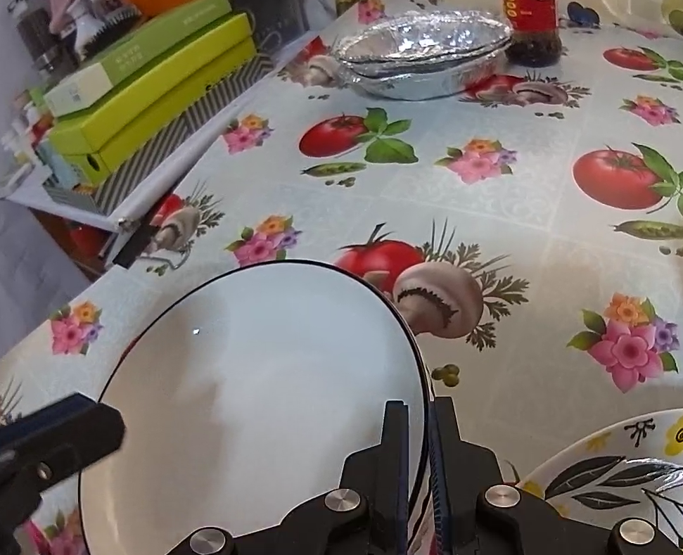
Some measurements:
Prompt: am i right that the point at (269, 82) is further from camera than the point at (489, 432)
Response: Yes

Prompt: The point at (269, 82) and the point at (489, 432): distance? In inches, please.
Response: 16.8

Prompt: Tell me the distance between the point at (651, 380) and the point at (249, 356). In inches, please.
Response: 7.8

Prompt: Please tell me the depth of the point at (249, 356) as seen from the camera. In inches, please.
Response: 8.2

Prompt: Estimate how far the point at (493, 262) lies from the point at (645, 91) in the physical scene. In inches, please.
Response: 11.1

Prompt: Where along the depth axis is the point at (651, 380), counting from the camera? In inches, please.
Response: 6.5

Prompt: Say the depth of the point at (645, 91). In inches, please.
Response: 12.6

